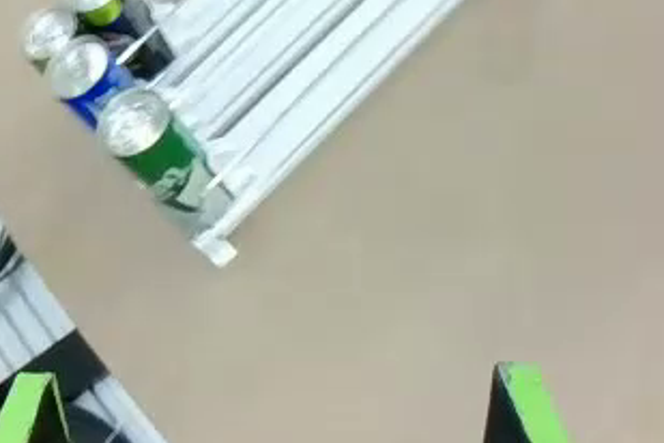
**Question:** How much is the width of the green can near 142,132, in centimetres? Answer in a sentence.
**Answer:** A gripper closing on the green can near 142,132 needs an opening of about 4.4 cm.

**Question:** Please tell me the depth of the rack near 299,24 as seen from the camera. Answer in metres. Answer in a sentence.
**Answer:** From the lens, the rack near 299,24 is about 0.680 m away.

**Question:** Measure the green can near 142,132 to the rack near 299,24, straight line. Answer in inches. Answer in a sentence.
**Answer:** The green can near 142,132 and the rack near 299,24 sit about 8.8 in from each other.

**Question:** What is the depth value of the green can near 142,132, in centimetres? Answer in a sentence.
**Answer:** From the lens, the green can near 142,132 is about 50.6 cm away.

